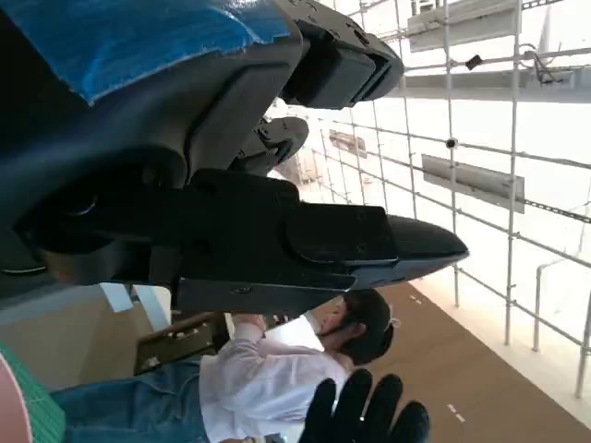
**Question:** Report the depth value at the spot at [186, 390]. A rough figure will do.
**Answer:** 96 centimeters.

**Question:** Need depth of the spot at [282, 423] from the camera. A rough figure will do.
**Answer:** Close to 86 centimeters.

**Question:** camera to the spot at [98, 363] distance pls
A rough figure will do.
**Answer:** Its depth is about 210 centimeters.

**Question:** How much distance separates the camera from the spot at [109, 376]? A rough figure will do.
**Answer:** It's about 217 centimeters away.

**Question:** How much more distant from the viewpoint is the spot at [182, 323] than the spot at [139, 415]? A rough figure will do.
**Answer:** 202 centimeters more distance.

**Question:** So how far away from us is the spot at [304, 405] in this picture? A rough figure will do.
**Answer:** 84 centimeters, roughly.

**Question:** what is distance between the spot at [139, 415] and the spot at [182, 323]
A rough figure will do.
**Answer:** Roughly 211 centimeters.

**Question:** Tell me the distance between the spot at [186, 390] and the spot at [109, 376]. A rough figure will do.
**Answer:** I'd say 154 centimeters.

